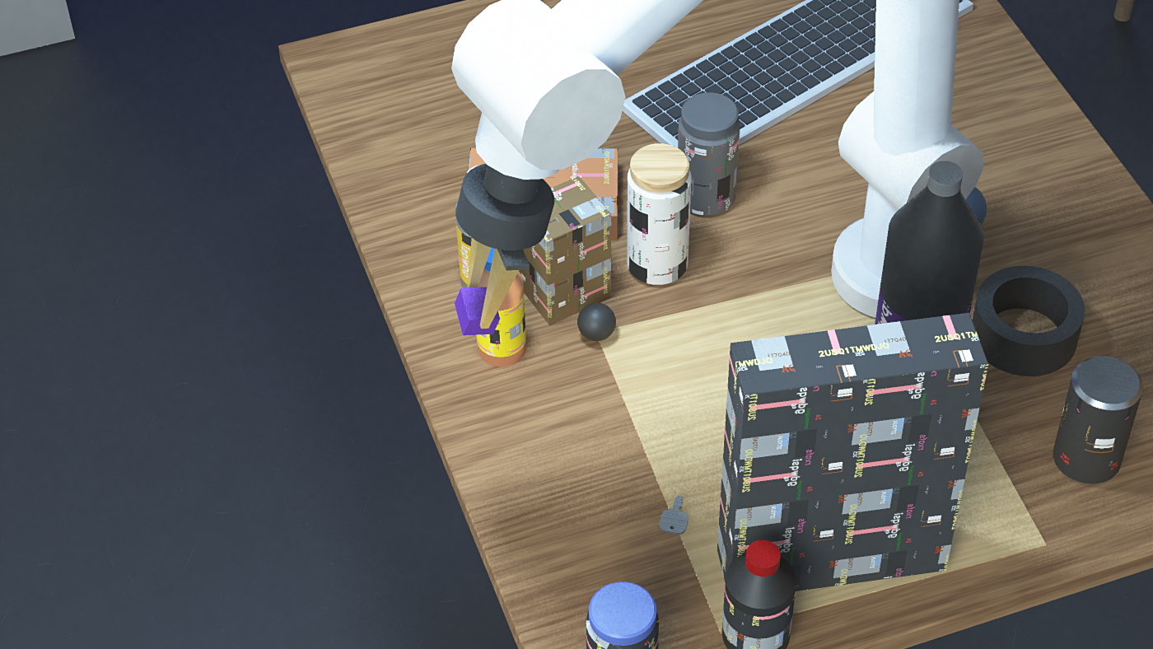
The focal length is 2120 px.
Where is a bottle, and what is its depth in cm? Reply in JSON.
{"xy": [758, 599], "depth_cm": 186.1}
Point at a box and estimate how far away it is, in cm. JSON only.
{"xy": [571, 254], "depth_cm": 214.4}
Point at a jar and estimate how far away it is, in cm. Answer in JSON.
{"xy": [658, 213], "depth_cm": 215.2}
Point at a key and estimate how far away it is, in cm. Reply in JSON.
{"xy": [674, 519], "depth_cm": 203.2}
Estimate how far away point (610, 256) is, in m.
2.180
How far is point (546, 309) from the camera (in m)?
2.191
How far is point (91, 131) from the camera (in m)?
3.527
